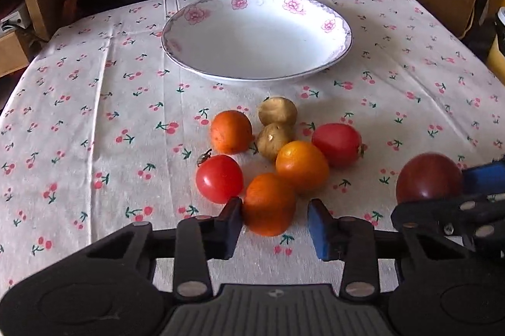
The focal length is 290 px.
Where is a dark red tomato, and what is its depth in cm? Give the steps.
Pixel: (219, 179)
Edge pixels: (200, 192), (239, 165)
Apparent size = √((239 − 200)² + (192 − 165)²) = 47 px
Actual size ≈ 2.8 cm
Distance = focal length × actual size ÷ apparent size = 290 × 2.8 ÷ 47 = 17.3 cm
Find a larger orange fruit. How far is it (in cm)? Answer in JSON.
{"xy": [268, 208], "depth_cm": 14.3}
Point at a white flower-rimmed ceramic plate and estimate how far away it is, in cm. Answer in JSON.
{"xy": [253, 37], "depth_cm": 29.1}
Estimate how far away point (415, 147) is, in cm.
20.9
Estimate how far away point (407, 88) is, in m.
0.26
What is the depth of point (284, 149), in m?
0.17
